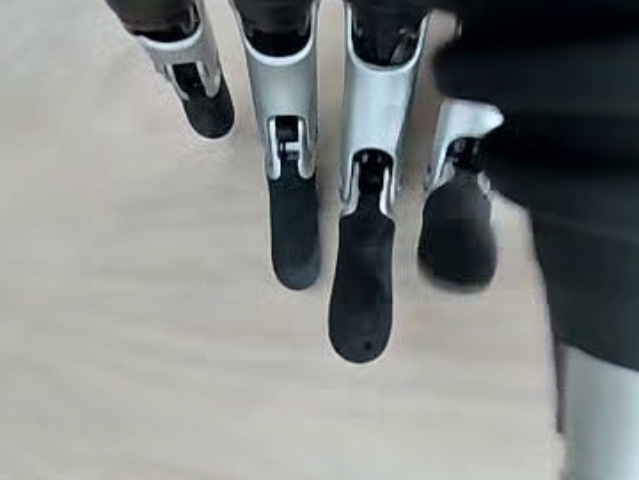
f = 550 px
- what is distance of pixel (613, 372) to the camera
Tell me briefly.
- The camera sees pixel (613, 372) at a depth of 6.7 centimetres.
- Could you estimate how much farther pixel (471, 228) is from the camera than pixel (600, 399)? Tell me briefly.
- The distance from the camera to pixel (471, 228) exceeds that to pixel (600, 399) by 7.5 centimetres.
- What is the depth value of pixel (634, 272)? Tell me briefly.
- The range from the camera to pixel (634, 272) is 6.0 centimetres.
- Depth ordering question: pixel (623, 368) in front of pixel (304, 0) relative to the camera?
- Yes.
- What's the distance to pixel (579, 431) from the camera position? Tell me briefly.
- Measured from the camera, pixel (579, 431) is 7.5 centimetres away.
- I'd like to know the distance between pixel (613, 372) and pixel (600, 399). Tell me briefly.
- The actual distance between pixel (613, 372) and pixel (600, 399) is close to 0.5 centimetres.
